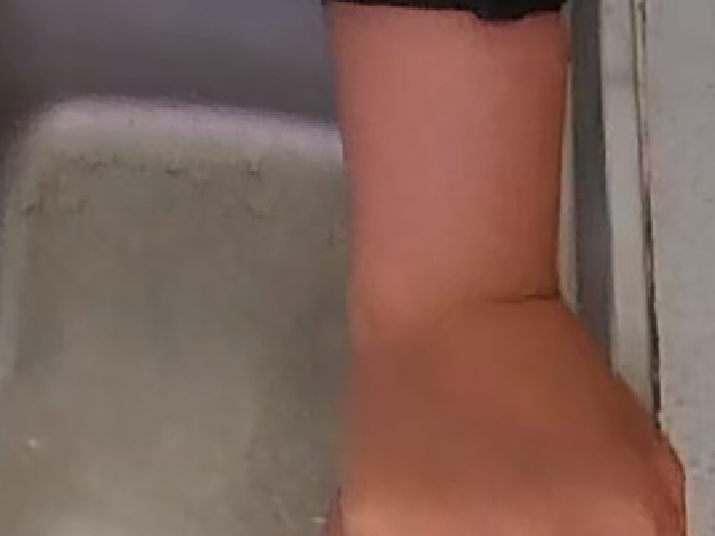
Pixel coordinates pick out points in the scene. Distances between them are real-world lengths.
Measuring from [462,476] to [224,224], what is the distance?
1.343ft

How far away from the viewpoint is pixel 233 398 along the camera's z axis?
62.3 cm

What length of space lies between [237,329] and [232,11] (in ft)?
0.61

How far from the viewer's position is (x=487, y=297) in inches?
11.46

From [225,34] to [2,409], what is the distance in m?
0.24

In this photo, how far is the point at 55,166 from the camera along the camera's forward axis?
64.2 cm

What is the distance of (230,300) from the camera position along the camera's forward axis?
64.3cm

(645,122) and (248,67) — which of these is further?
(248,67)

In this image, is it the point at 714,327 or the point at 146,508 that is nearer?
the point at 714,327

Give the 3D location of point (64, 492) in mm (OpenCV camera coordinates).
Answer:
(-158, 121, 595)

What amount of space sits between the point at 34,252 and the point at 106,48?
132 millimetres

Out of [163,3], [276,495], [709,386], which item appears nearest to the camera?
[709,386]

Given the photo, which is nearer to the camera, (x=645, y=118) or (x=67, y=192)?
(x=645, y=118)

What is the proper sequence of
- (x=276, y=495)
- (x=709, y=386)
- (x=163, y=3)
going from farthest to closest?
(x=276, y=495), (x=163, y=3), (x=709, y=386)

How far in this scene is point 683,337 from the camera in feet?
1.56

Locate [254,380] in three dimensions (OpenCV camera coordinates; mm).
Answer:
(-59, 63, 628)

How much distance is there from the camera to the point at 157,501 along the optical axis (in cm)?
60.6

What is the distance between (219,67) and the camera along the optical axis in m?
0.60

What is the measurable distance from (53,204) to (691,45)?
0.36 meters

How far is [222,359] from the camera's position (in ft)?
2.07

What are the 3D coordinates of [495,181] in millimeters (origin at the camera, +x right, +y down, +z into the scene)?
(35, -22, 284)

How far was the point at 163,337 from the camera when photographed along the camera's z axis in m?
0.63

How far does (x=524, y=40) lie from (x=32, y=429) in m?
0.42
